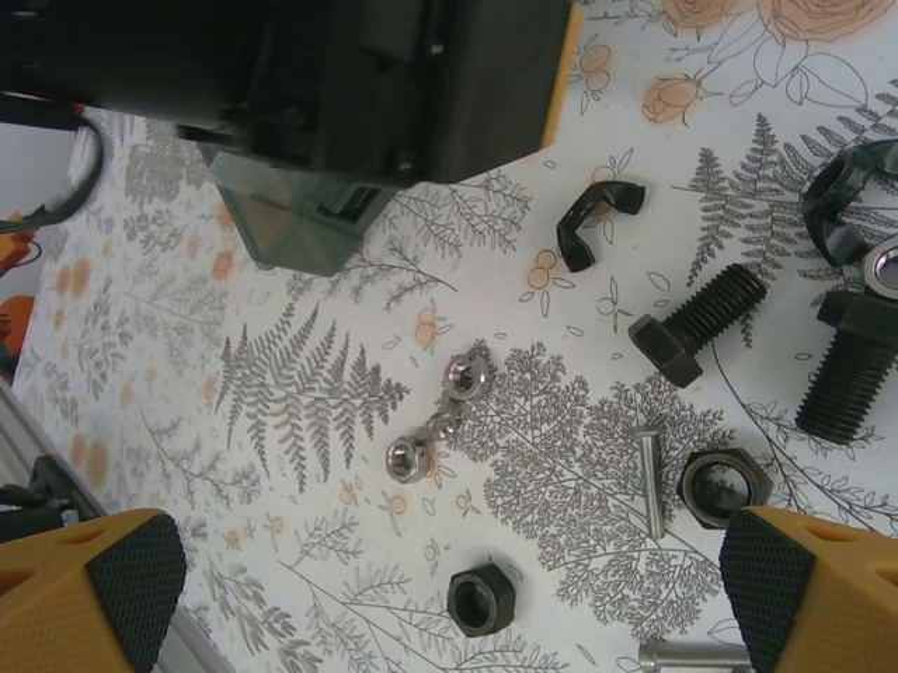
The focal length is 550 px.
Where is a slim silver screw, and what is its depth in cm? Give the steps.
Position in the image: (650, 452)
Endpoints: (648, 426), (651, 537)
Size in pixels = sqrt((651 - 648)^2 + (537 - 426)^2) = 111 px
Physical size: about 3.7 cm
Depth = focal length * physical size / size in pixels = 550 * 3.7 / 111 = 18.3 cm
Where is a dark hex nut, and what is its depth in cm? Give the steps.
Position in the image: (481, 592)
Endpoints: (448, 612), (513, 590)
Size in pixels = sqrt((513 - 448)^2 + (612 - 590)^2) = 69 px
Physical size: about 2.7 cm
Depth = focal length * physical size / size in pixels = 550 * 2.7 / 69 = 21.5 cm
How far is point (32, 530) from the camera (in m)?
0.408
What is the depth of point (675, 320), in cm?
17.7
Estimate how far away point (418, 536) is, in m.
0.245
